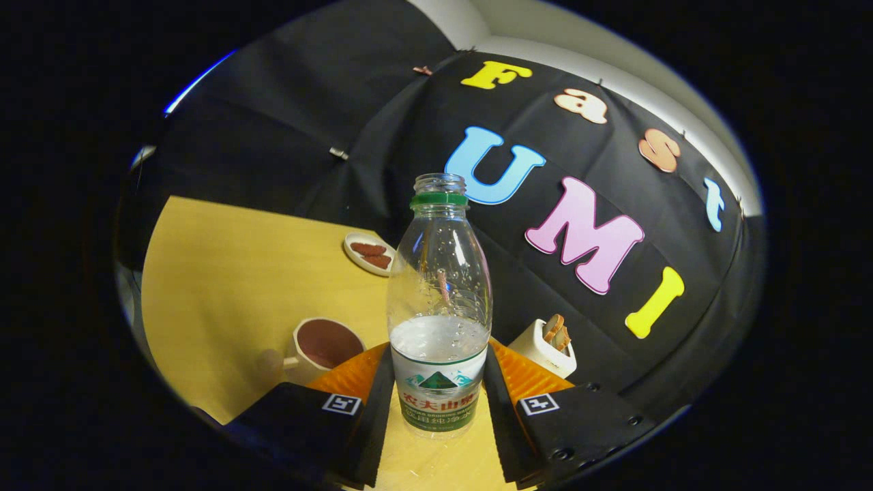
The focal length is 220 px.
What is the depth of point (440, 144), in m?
0.770
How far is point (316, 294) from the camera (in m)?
0.374
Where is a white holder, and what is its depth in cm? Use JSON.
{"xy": [545, 344], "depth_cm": 32.3}
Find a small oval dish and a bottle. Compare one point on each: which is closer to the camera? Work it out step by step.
Small oval dish: at (369, 252), depth ≈ 64.6 cm
Bottle: at (440, 307), depth ≈ 10.1 cm
Depths: 10.1 < 64.6
Answer: bottle
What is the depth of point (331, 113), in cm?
68.8
